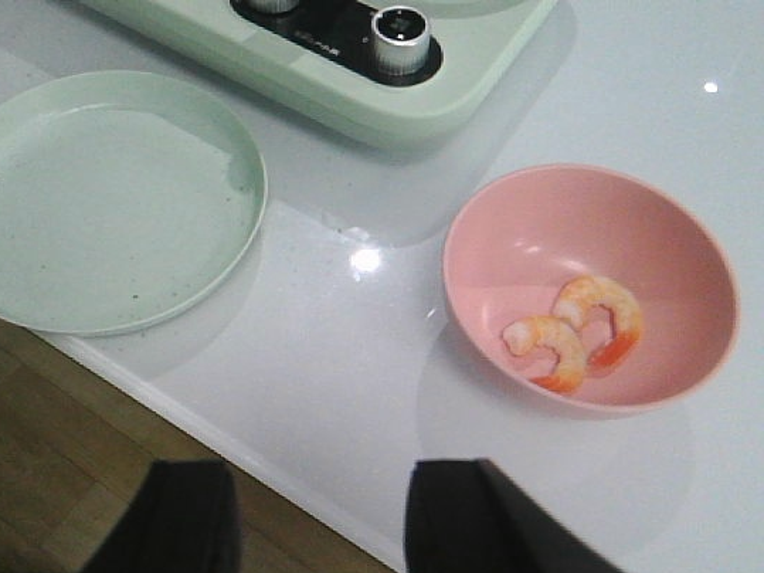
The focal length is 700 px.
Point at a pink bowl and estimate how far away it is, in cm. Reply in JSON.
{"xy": [545, 226], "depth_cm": 37.0}
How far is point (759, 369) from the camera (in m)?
0.367
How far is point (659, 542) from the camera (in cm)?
32.5
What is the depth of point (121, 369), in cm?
36.3
